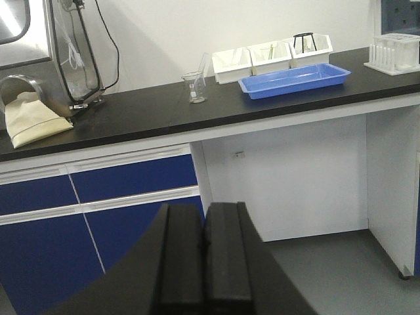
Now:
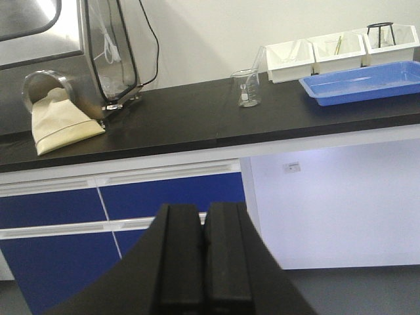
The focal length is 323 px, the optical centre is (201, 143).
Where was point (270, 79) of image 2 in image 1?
[216, 80]
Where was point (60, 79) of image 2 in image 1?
[30, 82]
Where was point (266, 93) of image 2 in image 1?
[212, 91]
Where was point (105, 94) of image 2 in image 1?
[72, 95]
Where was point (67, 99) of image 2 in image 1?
[38, 100]
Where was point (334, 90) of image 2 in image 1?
[265, 87]
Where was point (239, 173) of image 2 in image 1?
[190, 155]
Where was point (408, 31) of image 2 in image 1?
[324, 39]
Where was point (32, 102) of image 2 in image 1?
[5, 104]
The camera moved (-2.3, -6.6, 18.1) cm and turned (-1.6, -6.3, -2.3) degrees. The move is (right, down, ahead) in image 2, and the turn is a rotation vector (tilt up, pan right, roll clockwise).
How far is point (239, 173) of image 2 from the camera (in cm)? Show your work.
Match in image 1: (190, 155)
Lens distortion: small
Without the rotation = (190, 155) rotated by (1.6, 6.3, 2.3) degrees = (225, 146)
Parallax in y = 146 - 173 = -27 px
Pixels from centre = 146 - 143 = 3 px
Depth = (focal length * move down - pixels from centre * move ahead) / parallax = (323 * (-6.6) - 3 * 18.1) / (-27) = (-2131.8 - 54.3) / (-27) = -2186.1 / (-27) = 81.0 cm
